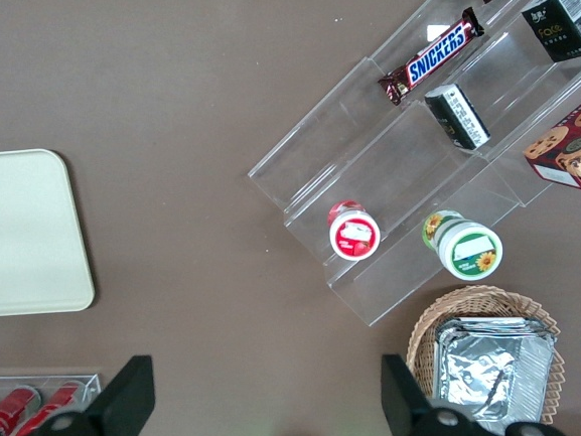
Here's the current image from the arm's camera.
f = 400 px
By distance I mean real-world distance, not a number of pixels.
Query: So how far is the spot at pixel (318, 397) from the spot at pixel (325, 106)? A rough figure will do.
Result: 0.47 metres.
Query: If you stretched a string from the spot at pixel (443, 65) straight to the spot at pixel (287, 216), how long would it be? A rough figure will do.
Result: 0.29 metres.
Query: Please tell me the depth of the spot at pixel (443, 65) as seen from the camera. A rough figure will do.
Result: 0.52 metres.
